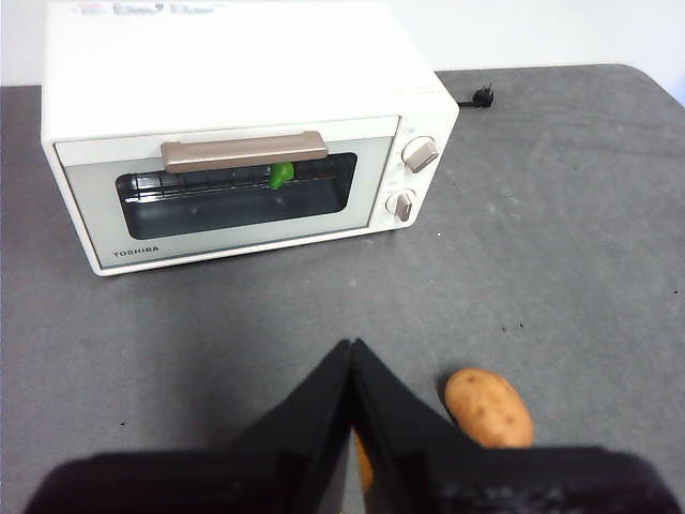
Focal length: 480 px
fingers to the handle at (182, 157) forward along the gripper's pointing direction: 28.1 centimetres
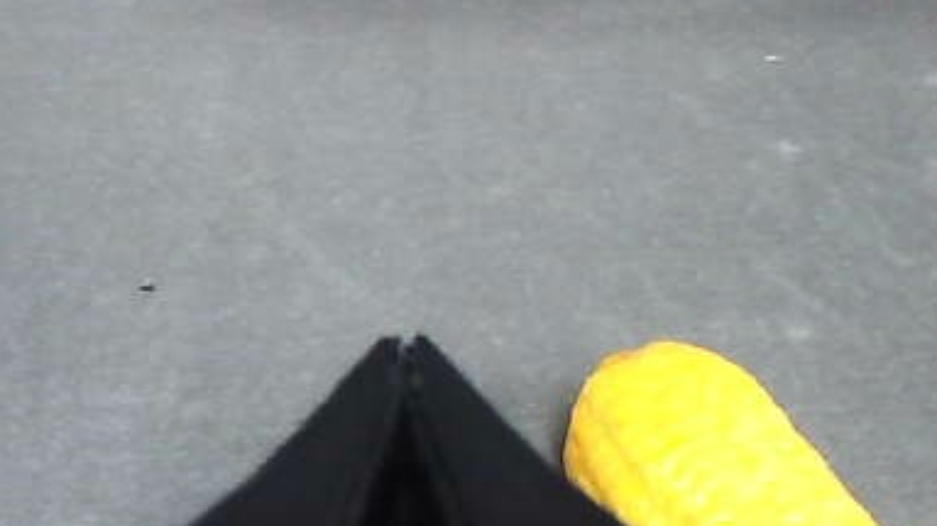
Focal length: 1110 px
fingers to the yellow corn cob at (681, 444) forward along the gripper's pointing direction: 7.1 centimetres
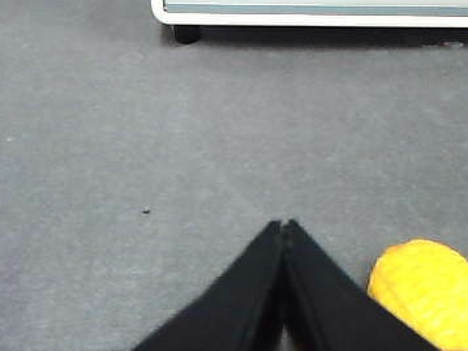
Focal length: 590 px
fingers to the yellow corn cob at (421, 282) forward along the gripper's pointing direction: 7.7 centimetres
